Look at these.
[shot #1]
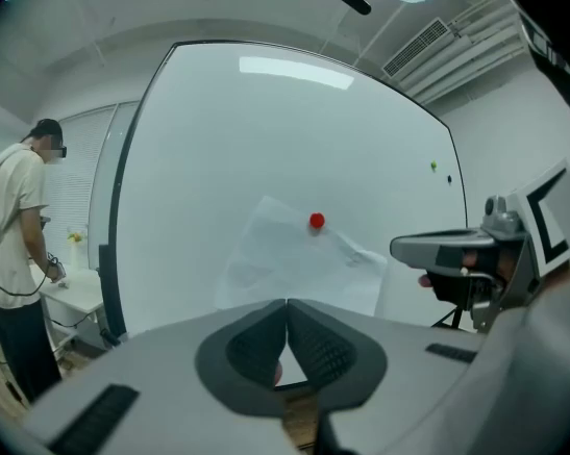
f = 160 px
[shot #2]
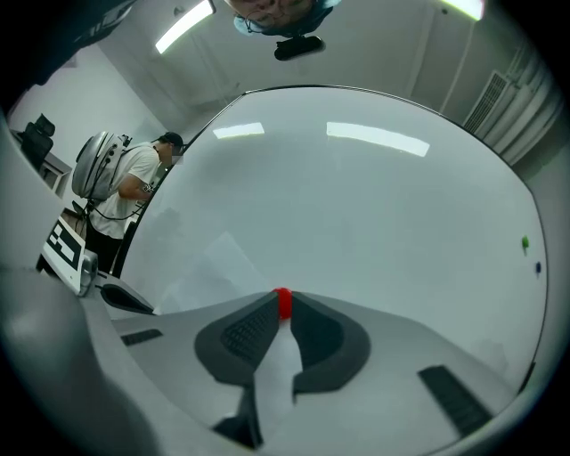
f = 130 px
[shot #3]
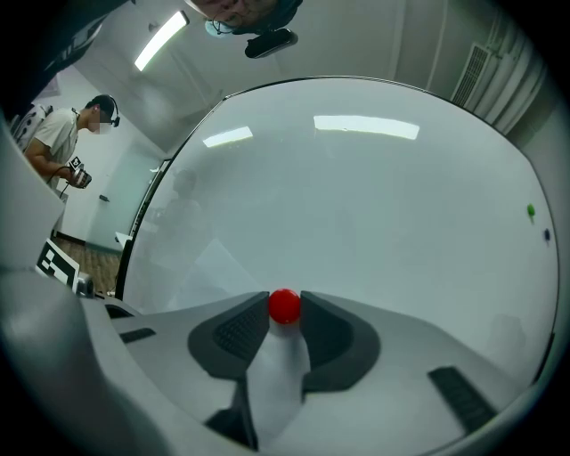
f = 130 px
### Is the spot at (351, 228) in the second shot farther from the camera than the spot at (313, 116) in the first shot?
No

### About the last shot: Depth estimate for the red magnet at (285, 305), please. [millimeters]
About 108 mm

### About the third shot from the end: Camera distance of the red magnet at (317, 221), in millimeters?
About 282 mm

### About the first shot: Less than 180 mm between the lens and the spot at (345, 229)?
No

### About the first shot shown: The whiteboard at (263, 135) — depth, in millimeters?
About 275 mm

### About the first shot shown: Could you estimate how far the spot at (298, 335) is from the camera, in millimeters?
About 93 mm

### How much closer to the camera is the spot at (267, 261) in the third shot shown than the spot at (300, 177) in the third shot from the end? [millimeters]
164 mm

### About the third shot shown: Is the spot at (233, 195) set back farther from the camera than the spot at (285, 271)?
Yes

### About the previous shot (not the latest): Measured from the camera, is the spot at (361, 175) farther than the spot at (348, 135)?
No

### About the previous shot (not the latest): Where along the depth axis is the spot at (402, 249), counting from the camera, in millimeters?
About 109 mm

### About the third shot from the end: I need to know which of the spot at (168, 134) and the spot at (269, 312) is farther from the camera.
The spot at (168, 134)

